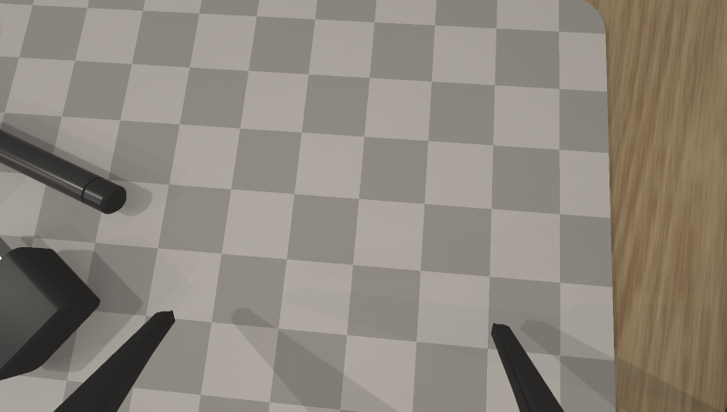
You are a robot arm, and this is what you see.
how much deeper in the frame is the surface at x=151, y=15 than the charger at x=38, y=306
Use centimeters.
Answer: 3.5 centimetres.
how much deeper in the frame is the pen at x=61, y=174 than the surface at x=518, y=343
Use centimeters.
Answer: 2.6 centimetres.
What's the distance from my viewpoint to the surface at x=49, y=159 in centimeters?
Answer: 12.8 centimetres or so.
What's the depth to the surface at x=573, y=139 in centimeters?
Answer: 13.2 centimetres, roughly.
